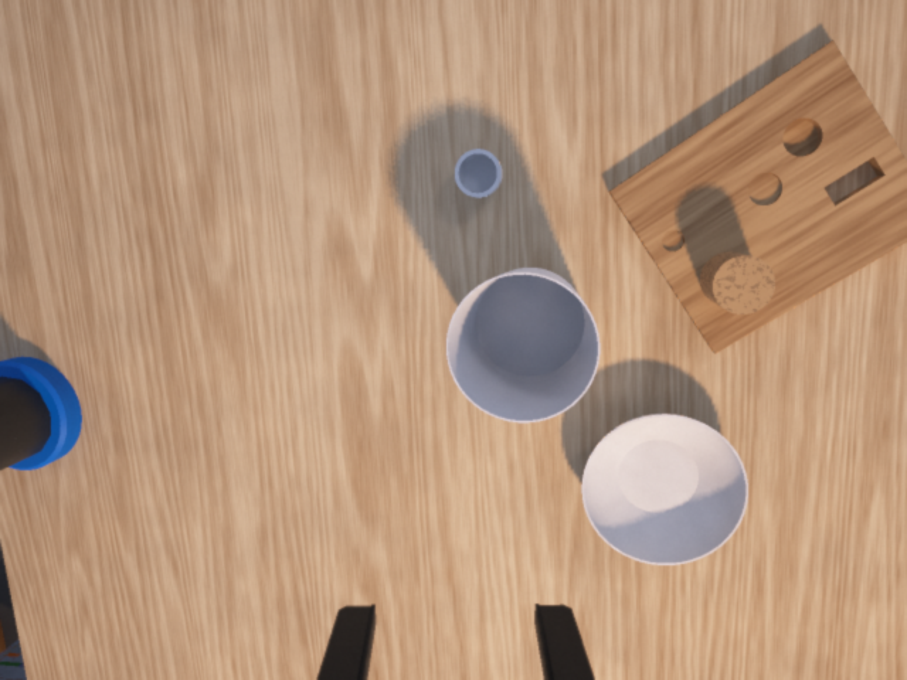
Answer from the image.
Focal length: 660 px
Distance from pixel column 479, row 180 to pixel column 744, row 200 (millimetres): 168
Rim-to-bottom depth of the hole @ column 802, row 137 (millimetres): 8
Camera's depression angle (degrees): 76
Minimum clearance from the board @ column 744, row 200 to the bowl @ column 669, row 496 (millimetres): 45
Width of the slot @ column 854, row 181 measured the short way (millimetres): 13
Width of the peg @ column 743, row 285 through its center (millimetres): 35
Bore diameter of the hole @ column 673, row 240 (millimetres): 14
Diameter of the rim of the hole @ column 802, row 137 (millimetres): 23
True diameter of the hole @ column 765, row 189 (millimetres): 20
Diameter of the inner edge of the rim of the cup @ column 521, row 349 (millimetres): 84
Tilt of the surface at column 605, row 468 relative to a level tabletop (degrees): 34
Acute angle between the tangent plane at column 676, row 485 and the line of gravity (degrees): 90
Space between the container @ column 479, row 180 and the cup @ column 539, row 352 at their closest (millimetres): 51
